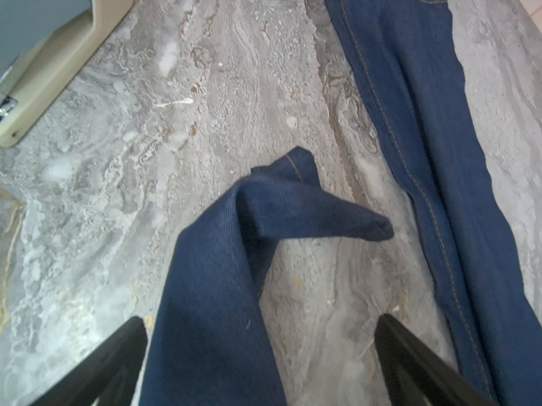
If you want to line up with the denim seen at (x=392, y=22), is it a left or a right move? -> right
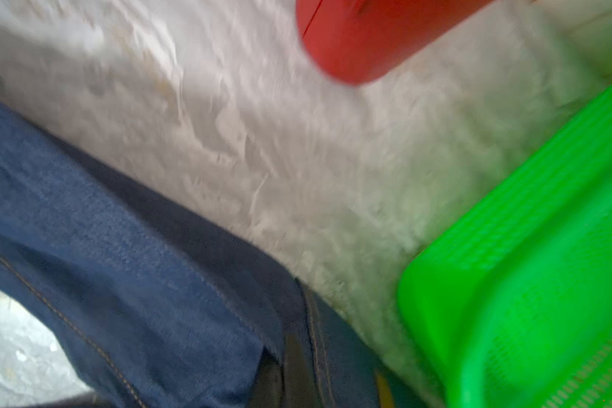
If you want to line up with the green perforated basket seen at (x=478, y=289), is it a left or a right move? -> right
